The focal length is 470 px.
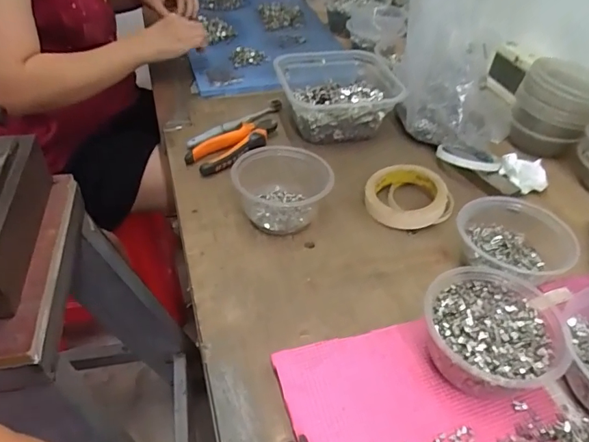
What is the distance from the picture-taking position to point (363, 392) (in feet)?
1.308

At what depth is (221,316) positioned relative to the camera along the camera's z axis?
464 millimetres

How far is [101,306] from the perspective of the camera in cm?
85.2

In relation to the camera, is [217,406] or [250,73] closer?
[217,406]

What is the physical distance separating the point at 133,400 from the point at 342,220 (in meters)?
0.828

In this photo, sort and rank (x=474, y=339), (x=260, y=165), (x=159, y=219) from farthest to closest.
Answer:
(x=159, y=219)
(x=260, y=165)
(x=474, y=339)

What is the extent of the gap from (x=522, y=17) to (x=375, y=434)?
761 millimetres

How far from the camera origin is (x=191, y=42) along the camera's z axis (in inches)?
29.61

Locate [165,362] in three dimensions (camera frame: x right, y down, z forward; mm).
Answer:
(-289, 318, 1046)

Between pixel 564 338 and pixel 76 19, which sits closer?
pixel 564 338

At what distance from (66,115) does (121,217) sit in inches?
10.29

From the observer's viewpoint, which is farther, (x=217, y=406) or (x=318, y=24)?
(x=318, y=24)

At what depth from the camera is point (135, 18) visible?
1006 mm

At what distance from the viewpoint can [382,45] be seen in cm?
85.9

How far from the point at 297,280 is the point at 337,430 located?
0.166 m

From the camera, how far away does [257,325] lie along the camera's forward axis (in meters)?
0.450

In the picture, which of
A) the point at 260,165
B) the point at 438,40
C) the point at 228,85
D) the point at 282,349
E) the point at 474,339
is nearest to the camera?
the point at 474,339

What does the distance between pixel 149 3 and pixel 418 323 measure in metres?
0.814

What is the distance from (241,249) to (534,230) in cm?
37.1

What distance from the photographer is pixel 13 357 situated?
46.2 centimetres

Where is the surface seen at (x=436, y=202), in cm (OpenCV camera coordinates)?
(16.9, -2.2, 55.7)

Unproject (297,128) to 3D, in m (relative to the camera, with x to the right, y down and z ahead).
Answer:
(0.004, -0.140, 0.712)

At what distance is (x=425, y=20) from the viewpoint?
0.648 metres
